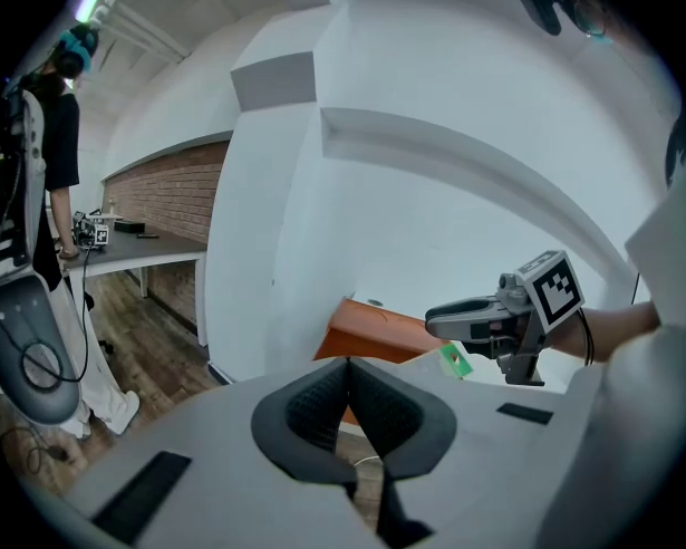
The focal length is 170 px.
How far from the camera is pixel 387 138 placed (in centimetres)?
67.9

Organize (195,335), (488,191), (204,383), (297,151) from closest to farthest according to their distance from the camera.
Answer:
(297,151) < (488,191) < (204,383) < (195,335)

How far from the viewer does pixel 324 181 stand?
76.3 centimetres

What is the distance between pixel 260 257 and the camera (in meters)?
0.648

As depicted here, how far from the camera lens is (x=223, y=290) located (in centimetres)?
72.6

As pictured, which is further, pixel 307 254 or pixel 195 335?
pixel 195 335

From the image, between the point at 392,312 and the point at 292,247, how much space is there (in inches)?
20.45

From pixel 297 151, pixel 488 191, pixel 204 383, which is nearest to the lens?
pixel 297 151

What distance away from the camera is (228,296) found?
72.3 cm

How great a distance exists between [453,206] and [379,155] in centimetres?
42.5

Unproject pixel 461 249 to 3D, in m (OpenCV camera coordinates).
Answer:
(0.557, -0.121, 0.693)

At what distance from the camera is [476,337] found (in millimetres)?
156

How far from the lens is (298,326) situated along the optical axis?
2.907 feet

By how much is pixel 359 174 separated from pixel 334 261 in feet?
1.432

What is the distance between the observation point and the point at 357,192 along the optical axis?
2.439 feet

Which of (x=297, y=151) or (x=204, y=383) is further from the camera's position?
(x=204, y=383)

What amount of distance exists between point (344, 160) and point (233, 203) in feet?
1.817

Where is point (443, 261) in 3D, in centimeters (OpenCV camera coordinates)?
(46.9, -6.1, 71.6)

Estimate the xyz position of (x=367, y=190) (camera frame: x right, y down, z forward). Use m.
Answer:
(0.113, -0.394, 0.734)

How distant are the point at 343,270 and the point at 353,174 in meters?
0.465

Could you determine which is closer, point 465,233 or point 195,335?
point 465,233

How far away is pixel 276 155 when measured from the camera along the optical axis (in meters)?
0.578

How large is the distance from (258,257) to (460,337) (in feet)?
2.299
